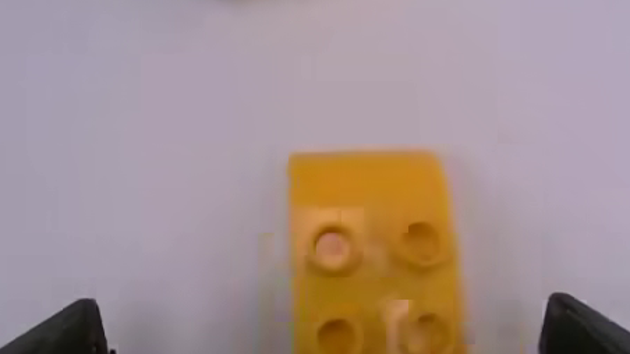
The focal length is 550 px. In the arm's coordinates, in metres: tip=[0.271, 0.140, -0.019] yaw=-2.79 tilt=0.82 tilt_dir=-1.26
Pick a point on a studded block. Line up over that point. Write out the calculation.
Studded block: pixel (379, 289)
Where the gripper would land: (324, 328)
Offset right in the image ≈ 0.010 m
Offset up in the image ≈ 0.006 m
Image right, in the arm's axes = (cos(yaw), sin(yaw)) = (cos(-2.79), sin(-2.79)) = (-0.939, -0.344)
Image up, in the arm's axes = (-sin(yaw), cos(yaw)) = (0.344, -0.939)
Move = offset right × image right + offset up × image up = 0.010 × (-0.939, -0.344) + 0.006 × (0.344, -0.939) = (-0.007, -0.009) m
Target = tip + move = (0.271, 0.140) + (-0.007, -0.009) = (0.264, 0.131) m
Length of the move = √((-0.007)² + (-0.009)²) = 0.011 m
Lined up to begin with (within 0.02 m)? 0.011 < 0.02, so yes
